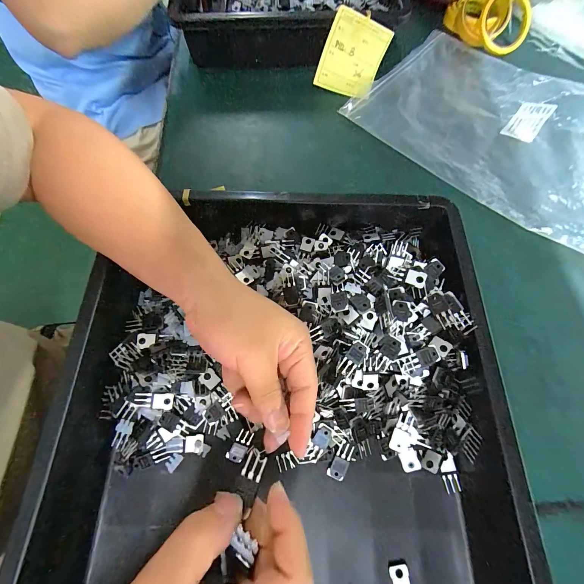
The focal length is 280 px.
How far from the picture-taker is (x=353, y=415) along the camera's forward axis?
267 millimetres

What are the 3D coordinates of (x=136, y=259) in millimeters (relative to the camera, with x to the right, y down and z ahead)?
(-128, -27, 229)

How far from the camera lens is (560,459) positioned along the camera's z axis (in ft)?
0.91

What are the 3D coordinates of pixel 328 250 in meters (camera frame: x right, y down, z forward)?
(0.042, -0.048, 0.321)

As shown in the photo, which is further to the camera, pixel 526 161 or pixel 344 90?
pixel 344 90

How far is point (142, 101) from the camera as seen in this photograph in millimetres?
587

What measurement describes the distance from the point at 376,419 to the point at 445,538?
0.373ft

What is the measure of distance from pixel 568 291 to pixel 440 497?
0.988ft

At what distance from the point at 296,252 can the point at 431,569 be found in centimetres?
32.3

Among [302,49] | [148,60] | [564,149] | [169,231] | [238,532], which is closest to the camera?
[238,532]

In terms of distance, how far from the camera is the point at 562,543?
0.825 ft

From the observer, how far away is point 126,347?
0.915 feet

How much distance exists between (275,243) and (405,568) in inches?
12.84

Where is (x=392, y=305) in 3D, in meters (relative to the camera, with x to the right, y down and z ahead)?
(0.094, 0.013, 0.262)

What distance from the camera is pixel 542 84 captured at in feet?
1.56

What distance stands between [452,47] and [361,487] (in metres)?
0.73

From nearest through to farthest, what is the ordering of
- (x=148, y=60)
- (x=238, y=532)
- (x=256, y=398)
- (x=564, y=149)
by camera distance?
(x=238, y=532), (x=256, y=398), (x=564, y=149), (x=148, y=60)

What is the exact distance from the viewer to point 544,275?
358 millimetres

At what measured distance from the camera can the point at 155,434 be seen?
0.27 m

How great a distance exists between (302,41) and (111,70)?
36.8cm

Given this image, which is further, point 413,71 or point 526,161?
point 413,71

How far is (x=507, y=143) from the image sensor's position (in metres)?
0.44

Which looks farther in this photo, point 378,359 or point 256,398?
point 378,359
